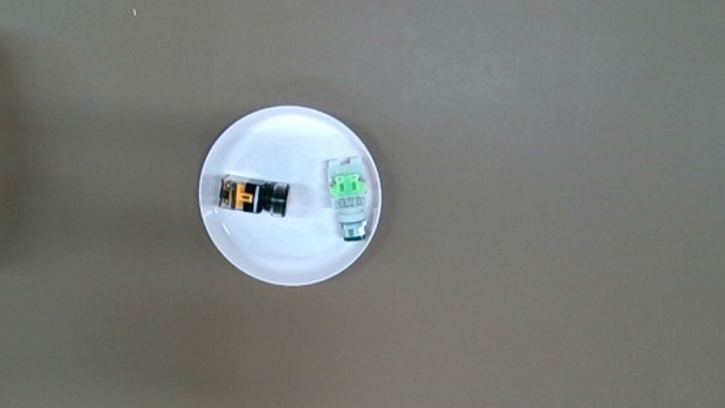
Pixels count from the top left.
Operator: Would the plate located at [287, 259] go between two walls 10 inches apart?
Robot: yes
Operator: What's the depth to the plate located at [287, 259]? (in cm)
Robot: 58.9
